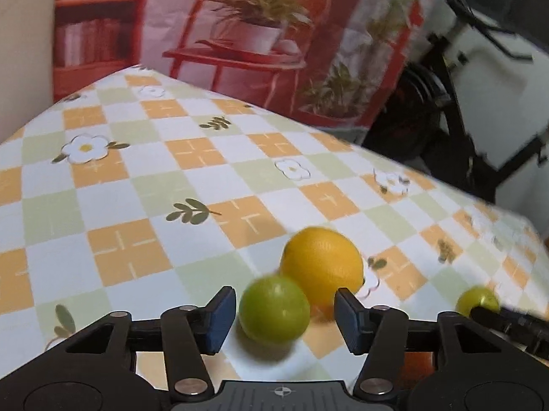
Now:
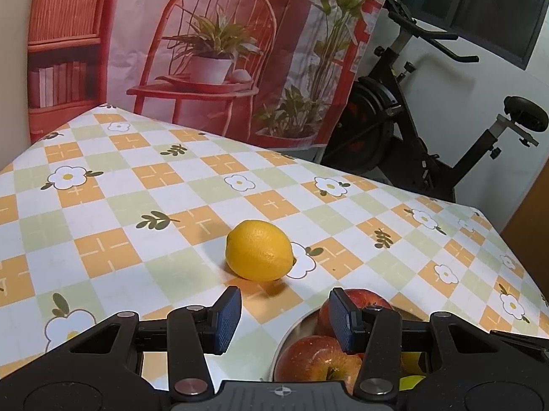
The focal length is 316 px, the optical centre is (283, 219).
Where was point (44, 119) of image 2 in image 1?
[69, 79]
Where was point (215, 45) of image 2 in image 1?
[263, 11]
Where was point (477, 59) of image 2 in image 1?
[531, 59]
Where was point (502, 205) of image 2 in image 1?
[541, 213]
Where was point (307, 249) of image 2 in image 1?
[369, 261]
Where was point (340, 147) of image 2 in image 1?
[384, 132]
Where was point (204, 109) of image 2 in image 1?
[247, 79]
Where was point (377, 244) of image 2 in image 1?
[440, 257]
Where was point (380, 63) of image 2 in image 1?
[432, 50]
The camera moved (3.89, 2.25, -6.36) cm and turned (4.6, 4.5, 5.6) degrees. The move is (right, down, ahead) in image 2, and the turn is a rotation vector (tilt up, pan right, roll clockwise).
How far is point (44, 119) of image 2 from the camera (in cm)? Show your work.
Match in image 1: (69, 79)
Lens distortion: too large to triangulate
Estimated depth ≈ 59.5 cm
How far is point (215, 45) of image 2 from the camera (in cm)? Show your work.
Match in image 1: (263, 11)
Lens distortion: too large to triangulate
Estimated depth ≈ 81.0 cm
